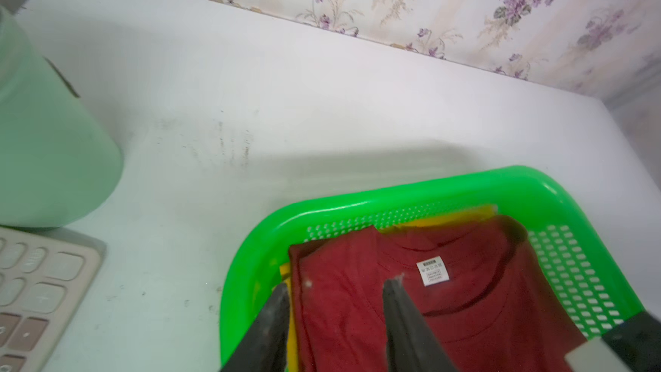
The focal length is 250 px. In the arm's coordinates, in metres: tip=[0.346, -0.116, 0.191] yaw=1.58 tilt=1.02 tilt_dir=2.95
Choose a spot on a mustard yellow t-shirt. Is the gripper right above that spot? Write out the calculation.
Mustard yellow t-shirt: at (456, 218)
Where the gripper would land: (282, 300)
Offset right in the picture ≈ 0.185 m
Offset up in the picture ≈ 0.076 m
Picture right, in the arm's axes = (cos(yaw), sin(yaw)) = (cos(1.58), sin(1.58)) = (-0.009, 1.000)
Picture up, in the arm's axes = (-sin(yaw), cos(yaw)) = (-1.000, -0.009)
Move = offset right · picture right + offset up · picture up = 0.185 · (-0.009, 1.000) + 0.076 · (-1.000, -0.009) = (-0.078, 0.184) m
New position = tip + move = (0.346, -0.116) + (-0.078, 0.184) = (0.268, 0.068) m
Distance to move = √((-0.078)² + 0.184²) = 0.200 m
Lined up (within 0.02 m)? 0.200 ≥ 0.02, so no
